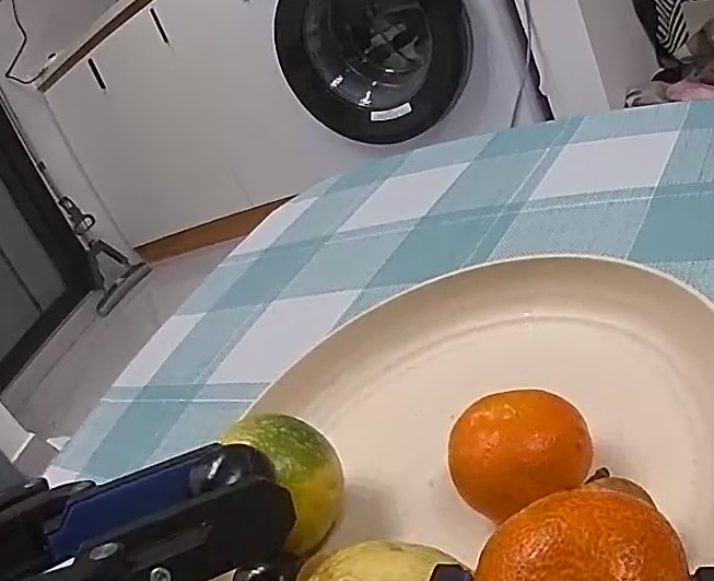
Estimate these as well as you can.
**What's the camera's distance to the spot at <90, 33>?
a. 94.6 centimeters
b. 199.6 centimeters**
b. 199.6 centimeters

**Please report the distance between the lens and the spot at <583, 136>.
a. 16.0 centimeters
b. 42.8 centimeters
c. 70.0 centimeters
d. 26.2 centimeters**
b. 42.8 centimeters

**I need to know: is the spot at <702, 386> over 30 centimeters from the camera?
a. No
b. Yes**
a. No

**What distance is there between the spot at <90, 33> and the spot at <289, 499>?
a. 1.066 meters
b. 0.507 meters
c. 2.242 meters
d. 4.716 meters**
c. 2.242 meters

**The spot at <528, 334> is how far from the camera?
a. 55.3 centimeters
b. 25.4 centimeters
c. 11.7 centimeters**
b. 25.4 centimeters

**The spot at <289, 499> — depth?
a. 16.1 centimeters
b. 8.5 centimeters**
a. 16.1 centimeters

